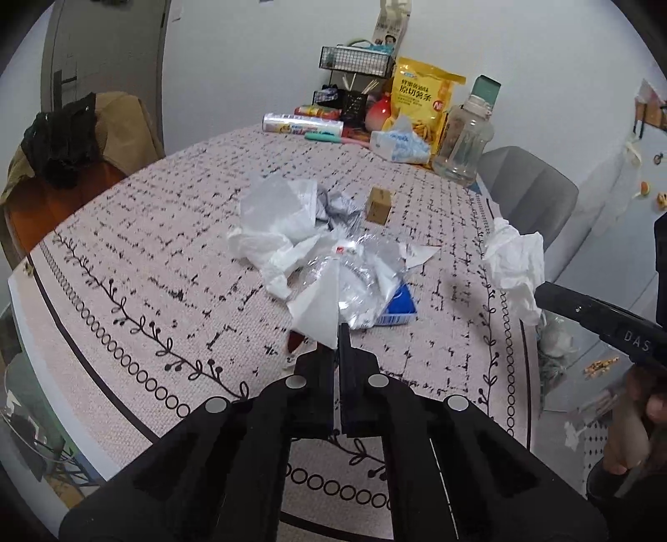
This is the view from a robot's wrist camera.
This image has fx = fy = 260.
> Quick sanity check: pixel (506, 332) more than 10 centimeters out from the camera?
Yep.
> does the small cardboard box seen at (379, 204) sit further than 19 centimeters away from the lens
Yep.
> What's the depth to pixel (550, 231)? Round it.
Approximately 53 centimeters.
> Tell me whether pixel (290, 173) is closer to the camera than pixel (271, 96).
Yep.
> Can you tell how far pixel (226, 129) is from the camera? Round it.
Approximately 119 centimeters.
